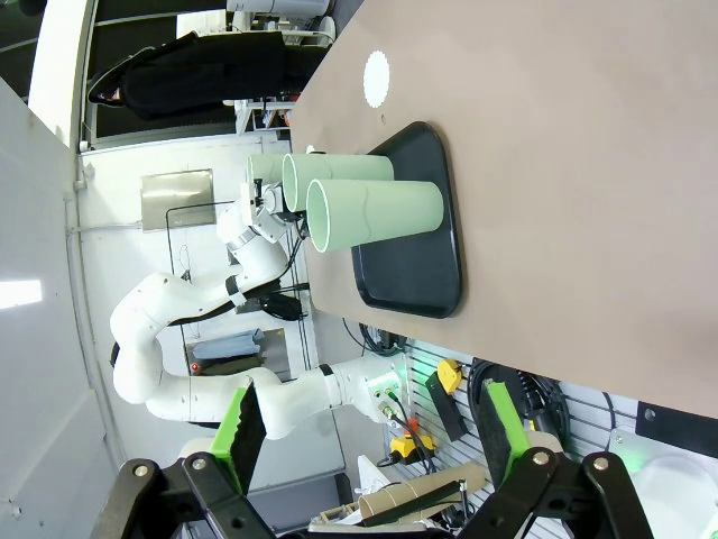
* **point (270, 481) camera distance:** 4438 millimetres.
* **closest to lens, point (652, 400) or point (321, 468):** Point (652, 400).
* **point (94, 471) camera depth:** 2996 millimetres.
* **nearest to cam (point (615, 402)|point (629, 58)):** Point (629, 58).
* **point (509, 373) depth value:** 607 millimetres.
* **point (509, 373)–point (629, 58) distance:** 493 millimetres.
